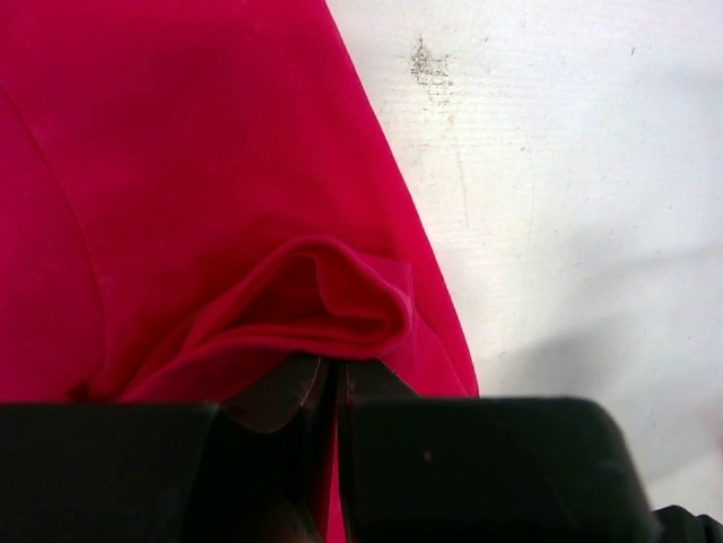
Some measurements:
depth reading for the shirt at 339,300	13cm
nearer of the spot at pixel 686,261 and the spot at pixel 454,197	the spot at pixel 454,197
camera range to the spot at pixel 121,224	12cm
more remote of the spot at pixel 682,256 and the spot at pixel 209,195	the spot at pixel 682,256
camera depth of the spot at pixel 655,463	33cm
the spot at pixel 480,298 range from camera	20cm
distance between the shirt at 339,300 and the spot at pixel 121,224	6cm
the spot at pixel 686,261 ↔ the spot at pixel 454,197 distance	19cm
